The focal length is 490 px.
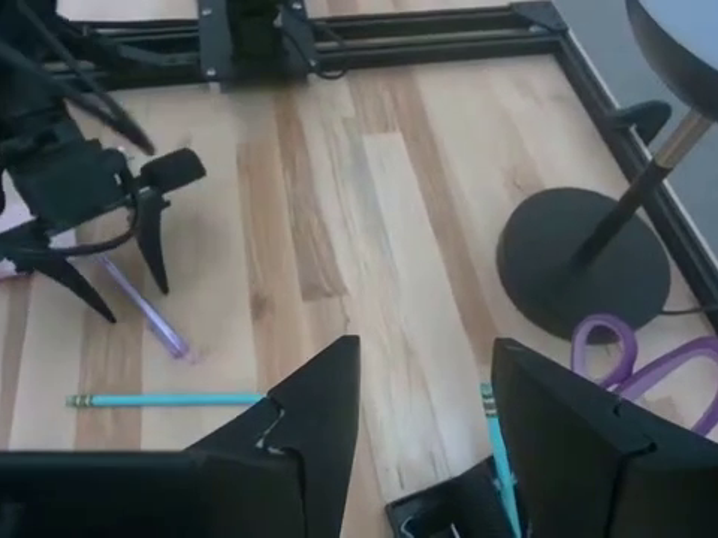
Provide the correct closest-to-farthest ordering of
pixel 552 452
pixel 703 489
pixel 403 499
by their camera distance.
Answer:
1. pixel 703 489
2. pixel 552 452
3. pixel 403 499

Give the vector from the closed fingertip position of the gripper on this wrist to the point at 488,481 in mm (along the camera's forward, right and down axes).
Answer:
(204, 70, 121)

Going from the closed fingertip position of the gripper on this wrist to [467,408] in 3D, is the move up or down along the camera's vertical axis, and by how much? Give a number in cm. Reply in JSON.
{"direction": "down", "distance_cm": 9.1}

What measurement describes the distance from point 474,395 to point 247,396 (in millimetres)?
178

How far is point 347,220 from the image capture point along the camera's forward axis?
461 mm

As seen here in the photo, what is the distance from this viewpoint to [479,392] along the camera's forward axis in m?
0.384

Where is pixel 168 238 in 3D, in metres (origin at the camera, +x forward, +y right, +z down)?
(0.444, -0.171, -0.028)

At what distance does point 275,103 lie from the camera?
0.534 metres

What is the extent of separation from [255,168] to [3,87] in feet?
0.693

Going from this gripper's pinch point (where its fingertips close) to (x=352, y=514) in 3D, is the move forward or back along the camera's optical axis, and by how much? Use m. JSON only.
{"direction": "forward", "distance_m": 0.229}

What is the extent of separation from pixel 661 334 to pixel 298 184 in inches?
14.24

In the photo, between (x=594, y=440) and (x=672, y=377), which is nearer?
(x=594, y=440)

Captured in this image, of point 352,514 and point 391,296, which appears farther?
point 391,296

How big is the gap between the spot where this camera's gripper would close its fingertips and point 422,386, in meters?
0.288

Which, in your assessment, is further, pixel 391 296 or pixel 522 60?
pixel 522 60

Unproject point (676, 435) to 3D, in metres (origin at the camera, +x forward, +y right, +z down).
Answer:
(0.061, 0.042, 0.022)

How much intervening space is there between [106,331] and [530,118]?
18.79 inches

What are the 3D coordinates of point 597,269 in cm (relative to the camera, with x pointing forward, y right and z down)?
(41.4, 20.9, 0.1)

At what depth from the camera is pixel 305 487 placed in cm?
6.1

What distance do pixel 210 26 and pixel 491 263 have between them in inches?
16.29

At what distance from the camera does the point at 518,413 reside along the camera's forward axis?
3.48 inches

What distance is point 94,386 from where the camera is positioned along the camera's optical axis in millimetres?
376

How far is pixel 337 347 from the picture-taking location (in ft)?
0.325

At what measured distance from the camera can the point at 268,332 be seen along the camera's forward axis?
402 mm

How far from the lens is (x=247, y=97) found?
1.761 feet

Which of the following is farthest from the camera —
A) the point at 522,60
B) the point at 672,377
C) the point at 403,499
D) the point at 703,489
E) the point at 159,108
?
the point at 522,60

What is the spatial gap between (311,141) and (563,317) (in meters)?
0.303
